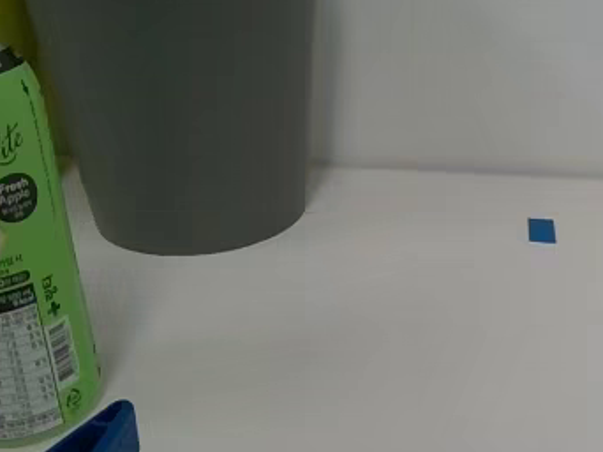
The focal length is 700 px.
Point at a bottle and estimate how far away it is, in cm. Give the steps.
Position in the image: (16, 302)
Edge pixels: (33, 71), (33, 442)
Size in the image = 442 - 71 = 371 px
Physical size ~ 16.0 cm
Distance = focal length * physical size / size in the image = 700 * 16.0 / 371 = 30.2 cm
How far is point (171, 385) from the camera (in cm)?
34.6
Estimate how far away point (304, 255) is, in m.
0.469
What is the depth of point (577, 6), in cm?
53.4
